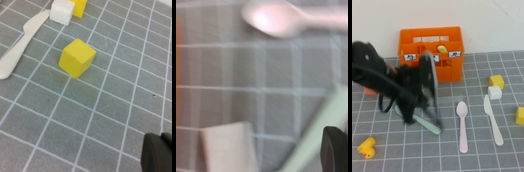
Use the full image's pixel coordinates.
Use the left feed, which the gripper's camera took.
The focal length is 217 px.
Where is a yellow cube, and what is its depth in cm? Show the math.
Position in the image: (77, 58)
Edges: (66, 71), (86, 44)
Apparent span = sqrt((86 - 66)**2 + (71 - 44)**2) = 34 px
Actual span ~ 4.8 cm
Distance from the camera = focal length * actual span / apparent span = 217 * 4.8 / 34 = 30.6 cm
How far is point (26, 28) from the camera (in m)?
0.345
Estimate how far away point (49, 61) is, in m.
0.322
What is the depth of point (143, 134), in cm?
29.2
